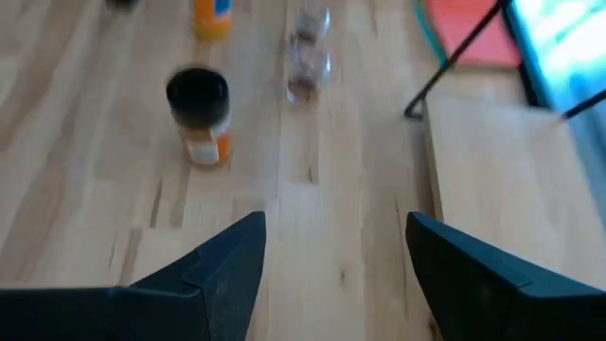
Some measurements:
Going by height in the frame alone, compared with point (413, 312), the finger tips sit higher.
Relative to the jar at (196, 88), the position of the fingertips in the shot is lower.
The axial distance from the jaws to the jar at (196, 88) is 5.2in.
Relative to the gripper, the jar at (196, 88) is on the left.
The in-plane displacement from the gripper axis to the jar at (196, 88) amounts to 3.6in to the left and 1.4in up.
